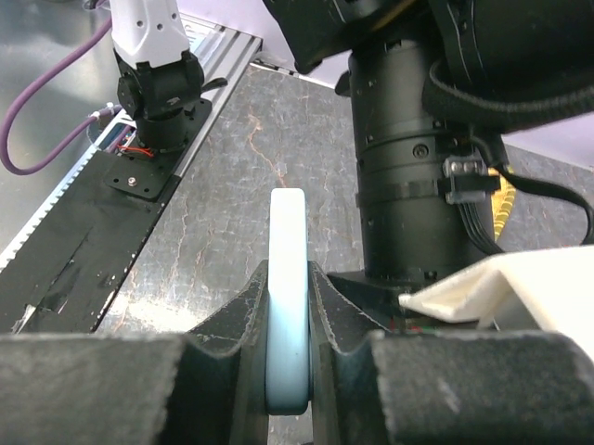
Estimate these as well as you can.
Query: what is distance of the point at (559, 321) to the camera
Answer in a sentence.
Result: The camera is 6.8 centimeters from the point at (559, 321).
Query: Which object lies further away from the lens, the point at (416, 60) or the point at (520, 237)? Answer in a sentence.
Result: It would be the point at (520, 237).
Query: Give me the depth of the point at (19, 269). Tell me briefly.
Result: Around 37.7 centimeters.
Query: Range to the point at (240, 257)? Tell me briefly.
Result: Roughly 43.4 centimeters from the viewpoint.
Query: Is the point at (496, 286) in excess of 20 centimeters from the lens? Write 1 for yes and 0 for no.
Result: 0
Query: So how far is the point at (469, 153) from the point at (240, 257)? Tell me briefly.
Result: 32.5 centimeters or so.
Query: Camera distance of the point at (469, 153)? Answer in a sentence.
Result: It's roughly 14.7 centimeters from the lens.
Query: Please give distance of the point at (496, 286) from the point at (520, 237). Tell me briefly.
Result: About 52.9 centimeters apart.
